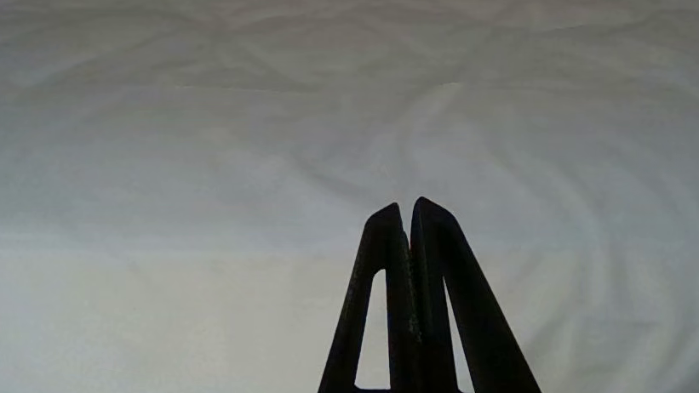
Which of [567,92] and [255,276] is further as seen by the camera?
[567,92]

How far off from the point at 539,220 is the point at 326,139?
0.548 feet

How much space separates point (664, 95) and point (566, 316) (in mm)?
201

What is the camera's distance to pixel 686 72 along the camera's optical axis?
1.550 feet

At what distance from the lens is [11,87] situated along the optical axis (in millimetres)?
507

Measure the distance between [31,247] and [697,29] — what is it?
61.4 cm

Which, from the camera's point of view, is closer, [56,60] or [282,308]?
[282,308]

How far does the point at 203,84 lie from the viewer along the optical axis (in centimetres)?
49.3

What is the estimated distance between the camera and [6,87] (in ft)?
1.666

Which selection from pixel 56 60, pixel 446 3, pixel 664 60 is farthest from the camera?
pixel 446 3

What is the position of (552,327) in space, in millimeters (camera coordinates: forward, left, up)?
(392, -148, -95)

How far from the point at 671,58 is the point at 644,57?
0.94 inches

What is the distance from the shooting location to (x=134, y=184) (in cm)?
41.7

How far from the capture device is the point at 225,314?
41.5 cm

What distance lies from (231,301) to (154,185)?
10.3 cm

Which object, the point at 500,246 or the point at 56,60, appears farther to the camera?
the point at 56,60

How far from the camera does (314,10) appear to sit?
1.998ft

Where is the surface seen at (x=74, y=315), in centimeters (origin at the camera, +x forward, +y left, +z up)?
(43.2, 21.6, -9.4)

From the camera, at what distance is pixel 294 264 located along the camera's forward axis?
389mm

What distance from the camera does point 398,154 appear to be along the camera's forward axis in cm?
41.2

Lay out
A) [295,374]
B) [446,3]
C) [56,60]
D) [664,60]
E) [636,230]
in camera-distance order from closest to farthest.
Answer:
[636,230] < [295,374] < [664,60] < [56,60] < [446,3]

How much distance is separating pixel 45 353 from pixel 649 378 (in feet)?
1.606

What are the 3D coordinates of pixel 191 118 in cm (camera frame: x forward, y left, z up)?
(45.4, 12.6, 6.1)
